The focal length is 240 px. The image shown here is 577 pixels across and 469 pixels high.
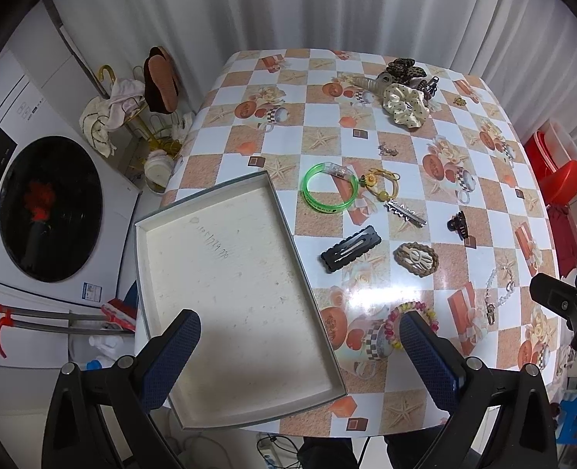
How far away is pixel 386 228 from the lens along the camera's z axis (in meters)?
0.302

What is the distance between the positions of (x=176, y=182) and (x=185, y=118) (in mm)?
697

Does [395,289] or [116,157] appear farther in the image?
[116,157]

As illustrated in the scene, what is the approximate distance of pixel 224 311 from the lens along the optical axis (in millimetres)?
275

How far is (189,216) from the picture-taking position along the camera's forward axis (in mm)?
325

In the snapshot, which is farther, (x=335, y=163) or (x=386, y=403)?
(x=335, y=163)

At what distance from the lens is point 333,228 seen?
1.010ft

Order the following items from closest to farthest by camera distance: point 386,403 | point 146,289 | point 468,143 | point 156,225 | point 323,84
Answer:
point 386,403 → point 146,289 → point 156,225 → point 468,143 → point 323,84

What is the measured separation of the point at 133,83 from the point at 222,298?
0.898 meters

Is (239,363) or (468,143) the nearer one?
(239,363)

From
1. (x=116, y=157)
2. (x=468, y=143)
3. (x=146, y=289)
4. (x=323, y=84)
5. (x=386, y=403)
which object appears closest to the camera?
(x=386, y=403)

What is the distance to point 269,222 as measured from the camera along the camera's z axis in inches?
12.30

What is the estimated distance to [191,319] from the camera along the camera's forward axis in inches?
3.72

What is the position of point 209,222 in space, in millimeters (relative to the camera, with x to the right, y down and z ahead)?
(-110, -17, 318)

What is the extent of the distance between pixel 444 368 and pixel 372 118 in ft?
1.364

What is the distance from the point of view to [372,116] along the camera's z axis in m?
0.376

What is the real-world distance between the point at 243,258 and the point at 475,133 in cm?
51.3

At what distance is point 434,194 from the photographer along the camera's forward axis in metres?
0.312

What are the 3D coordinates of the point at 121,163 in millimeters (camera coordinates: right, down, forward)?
(-936, -405, 1047)

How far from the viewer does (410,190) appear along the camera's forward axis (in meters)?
0.318

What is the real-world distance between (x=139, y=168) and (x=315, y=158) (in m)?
1.175

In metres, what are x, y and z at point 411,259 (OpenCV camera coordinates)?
(0.161, 0.031, 0.281)

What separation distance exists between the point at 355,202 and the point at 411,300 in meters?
0.152
